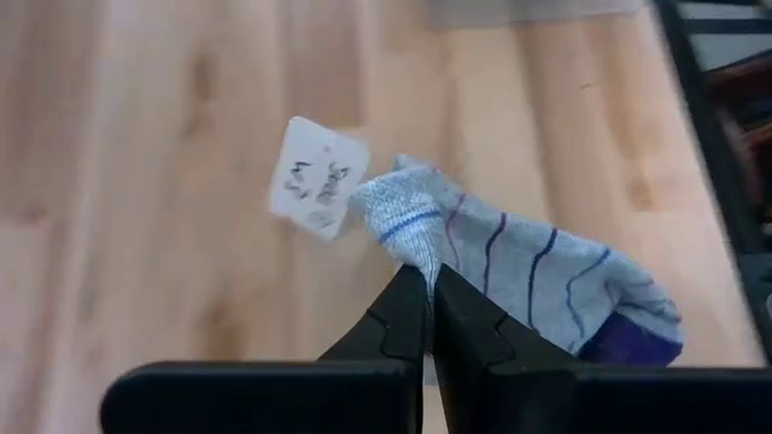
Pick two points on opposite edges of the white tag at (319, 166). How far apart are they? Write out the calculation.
Physical size ≈ 5.3 cm
Edge pixels: (296, 223), (335, 130)
Size in the image = √((335 − 296)² + (223 − 130)²) = 101 px
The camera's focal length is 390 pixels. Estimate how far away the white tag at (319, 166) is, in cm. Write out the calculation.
Distance = focal length × physical size ÷ size in the image = 390 × 5.3 ÷ 101 = 20.5 cm
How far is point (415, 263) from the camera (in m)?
0.100
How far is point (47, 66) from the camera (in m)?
0.192
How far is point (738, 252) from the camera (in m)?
0.207
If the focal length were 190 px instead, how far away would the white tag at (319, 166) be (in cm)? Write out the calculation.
Distance = focal length × physical size ÷ size in the image = 190 × 5.3 ÷ 101 = 10.0 cm
